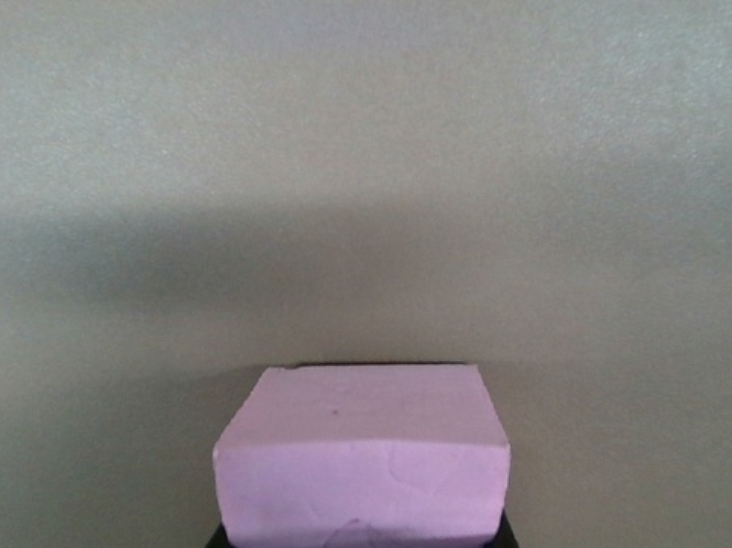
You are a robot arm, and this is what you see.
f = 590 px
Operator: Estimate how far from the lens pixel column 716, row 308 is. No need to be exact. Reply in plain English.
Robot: Its depth is about 17 centimeters.
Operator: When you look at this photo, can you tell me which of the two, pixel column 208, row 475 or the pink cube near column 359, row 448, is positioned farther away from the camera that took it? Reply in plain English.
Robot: Pixel column 208, row 475 is the more distant one.
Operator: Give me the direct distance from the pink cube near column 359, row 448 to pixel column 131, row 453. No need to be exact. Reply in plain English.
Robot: My estimate is 12 centimeters.
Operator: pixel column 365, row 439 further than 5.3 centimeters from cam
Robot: Yes.
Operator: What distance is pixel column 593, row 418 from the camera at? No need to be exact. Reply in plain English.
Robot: I'd estimate 18 centimeters.
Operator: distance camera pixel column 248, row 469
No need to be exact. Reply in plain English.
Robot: 12 centimeters or so.
